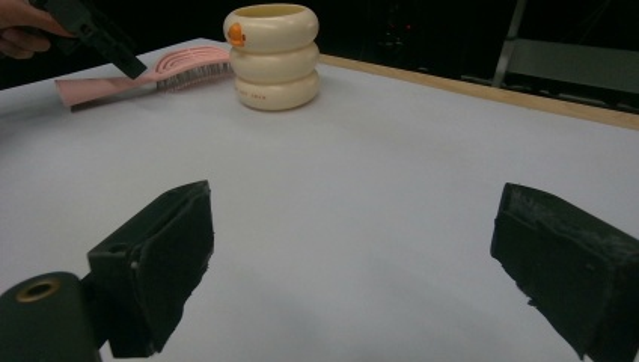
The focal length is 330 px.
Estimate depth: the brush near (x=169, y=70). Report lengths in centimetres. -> About 42.1 centimeters.
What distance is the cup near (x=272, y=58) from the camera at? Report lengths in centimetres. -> Estimated at 33.6 centimeters.
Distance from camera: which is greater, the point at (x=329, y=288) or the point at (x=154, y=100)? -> It's the point at (x=154, y=100).
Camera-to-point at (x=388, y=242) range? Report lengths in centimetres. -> I'd estimate 21.4 centimeters.
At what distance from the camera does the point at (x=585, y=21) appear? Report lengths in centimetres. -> The depth is 136.2 centimeters.
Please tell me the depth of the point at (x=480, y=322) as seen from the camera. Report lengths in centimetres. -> Roughly 16.8 centimeters from the viewpoint.
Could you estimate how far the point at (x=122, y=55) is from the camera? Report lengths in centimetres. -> The depth is 36.1 centimeters.
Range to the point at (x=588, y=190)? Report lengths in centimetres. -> 24.7 centimeters, roughly.
